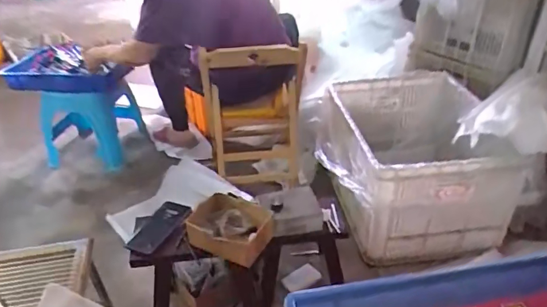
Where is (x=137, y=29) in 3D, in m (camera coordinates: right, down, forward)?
(-0.625, -0.572, 2.008)

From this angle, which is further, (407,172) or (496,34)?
(496,34)

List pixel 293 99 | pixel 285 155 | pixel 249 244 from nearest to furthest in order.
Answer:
pixel 249 244 < pixel 285 155 < pixel 293 99

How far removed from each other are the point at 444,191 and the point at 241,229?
566 millimetres

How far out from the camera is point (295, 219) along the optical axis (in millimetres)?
1076

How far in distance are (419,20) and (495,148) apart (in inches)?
37.81

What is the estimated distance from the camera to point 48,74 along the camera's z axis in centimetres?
145.8

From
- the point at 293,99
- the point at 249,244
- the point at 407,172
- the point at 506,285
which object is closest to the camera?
the point at 506,285

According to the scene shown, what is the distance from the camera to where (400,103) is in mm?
1629

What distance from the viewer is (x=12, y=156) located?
5.629 feet

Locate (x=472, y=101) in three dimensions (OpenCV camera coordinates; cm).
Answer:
(67.4, -17.6, 147.9)

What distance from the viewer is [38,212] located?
1.513 meters

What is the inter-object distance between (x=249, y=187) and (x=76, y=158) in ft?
2.252

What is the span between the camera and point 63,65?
1496mm

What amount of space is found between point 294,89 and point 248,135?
265 millimetres

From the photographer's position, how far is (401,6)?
227.8cm

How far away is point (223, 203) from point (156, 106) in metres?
1.190

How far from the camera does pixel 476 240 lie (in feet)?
4.080

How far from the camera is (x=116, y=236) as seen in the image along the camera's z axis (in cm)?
137.6

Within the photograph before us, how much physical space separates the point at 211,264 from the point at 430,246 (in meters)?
0.627

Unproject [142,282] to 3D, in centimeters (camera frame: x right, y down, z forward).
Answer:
(-38.6, 37.9, 128.4)

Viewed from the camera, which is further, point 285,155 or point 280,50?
point 285,155
